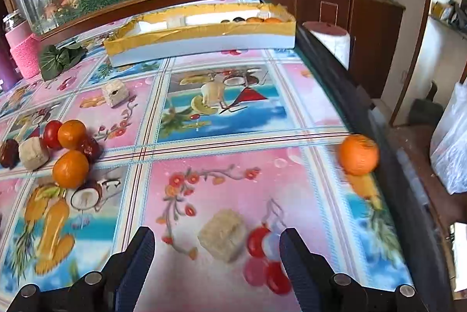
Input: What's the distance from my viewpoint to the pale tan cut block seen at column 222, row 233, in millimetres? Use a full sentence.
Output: The range from the camera to the pale tan cut block seen at column 222, row 233 is 149 millimetres.
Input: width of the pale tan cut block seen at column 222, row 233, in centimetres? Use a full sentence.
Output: The physical width of the pale tan cut block seen at column 222, row 233 comes out to 3.1 centimetres.
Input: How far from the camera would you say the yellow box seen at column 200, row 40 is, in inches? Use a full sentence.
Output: From the lens, the yellow box seen at column 200, row 40 is about 12.1 inches away.
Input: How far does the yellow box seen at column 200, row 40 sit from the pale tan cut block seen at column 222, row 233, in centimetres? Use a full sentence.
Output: The 3D distance between the pale tan cut block seen at column 222, row 233 and the yellow box seen at column 200, row 40 comes to 27.5 centimetres.
